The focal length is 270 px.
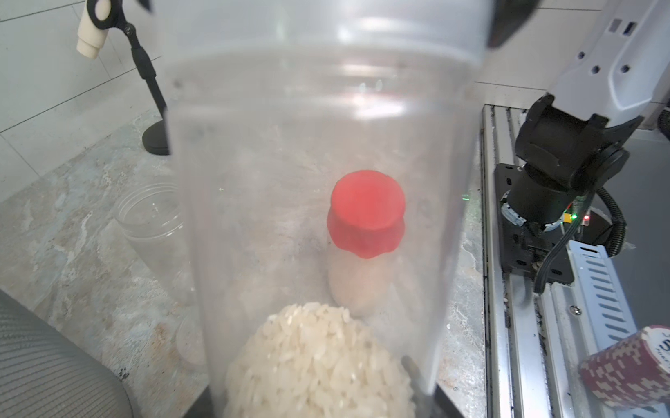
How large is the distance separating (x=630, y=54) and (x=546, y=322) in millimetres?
234

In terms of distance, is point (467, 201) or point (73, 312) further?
point (467, 201)

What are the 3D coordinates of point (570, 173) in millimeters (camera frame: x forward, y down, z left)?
(288, -34, -238)

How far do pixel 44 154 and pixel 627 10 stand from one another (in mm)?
780

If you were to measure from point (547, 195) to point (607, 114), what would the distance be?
10.3 cm

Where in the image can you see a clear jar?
(315, 145)

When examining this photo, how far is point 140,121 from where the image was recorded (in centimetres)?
53.8

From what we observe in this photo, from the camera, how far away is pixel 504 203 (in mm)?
386

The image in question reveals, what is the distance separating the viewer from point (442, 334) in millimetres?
281

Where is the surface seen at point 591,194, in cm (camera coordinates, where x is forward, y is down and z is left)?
(28.9, -1.4, -26.0)

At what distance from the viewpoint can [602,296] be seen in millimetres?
309

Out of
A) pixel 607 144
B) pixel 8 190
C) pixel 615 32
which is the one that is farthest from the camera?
pixel 8 190

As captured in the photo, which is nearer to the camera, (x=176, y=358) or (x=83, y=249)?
(x=176, y=358)

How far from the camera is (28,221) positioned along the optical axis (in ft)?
1.194

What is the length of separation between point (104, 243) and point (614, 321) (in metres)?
0.590

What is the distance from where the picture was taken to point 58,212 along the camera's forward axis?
0.377 meters

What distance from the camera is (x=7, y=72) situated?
40.7 centimetres

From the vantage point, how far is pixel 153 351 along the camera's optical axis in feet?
0.845
